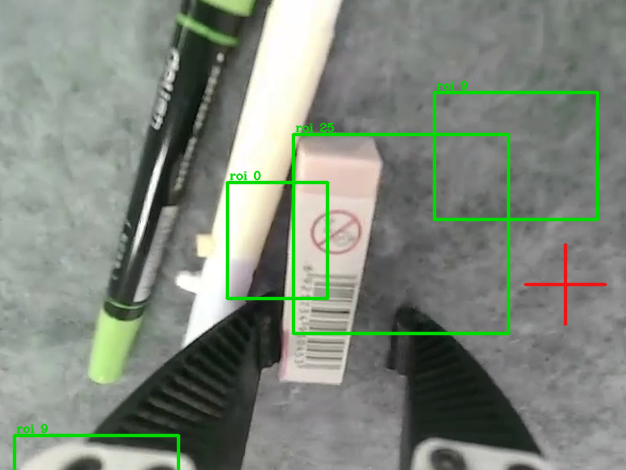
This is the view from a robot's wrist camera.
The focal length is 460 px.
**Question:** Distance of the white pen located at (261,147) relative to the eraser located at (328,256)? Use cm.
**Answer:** Looks like 2.6 centimetres.

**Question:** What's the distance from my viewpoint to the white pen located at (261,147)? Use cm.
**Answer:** Its depth is about 9.1 centimetres.

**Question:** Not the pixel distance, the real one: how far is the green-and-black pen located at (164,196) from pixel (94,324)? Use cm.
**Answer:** That's roughly 5.6 centimetres.

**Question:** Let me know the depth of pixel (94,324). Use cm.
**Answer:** Depth: 13.1 centimetres.

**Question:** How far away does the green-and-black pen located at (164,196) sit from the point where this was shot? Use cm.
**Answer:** Close to 9.8 centimetres.

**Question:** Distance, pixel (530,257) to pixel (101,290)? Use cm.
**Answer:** It's about 11.1 centimetres.

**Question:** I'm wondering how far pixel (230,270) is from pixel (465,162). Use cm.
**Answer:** My estimate is 5.8 centimetres.

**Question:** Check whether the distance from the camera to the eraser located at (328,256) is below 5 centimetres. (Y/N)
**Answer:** N

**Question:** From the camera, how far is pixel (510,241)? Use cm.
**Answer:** Roughly 10.8 centimetres.

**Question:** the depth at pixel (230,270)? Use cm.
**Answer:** I'd say 10.6 centimetres.

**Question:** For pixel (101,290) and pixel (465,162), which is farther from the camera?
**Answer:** Pixel (101,290), I'd say.

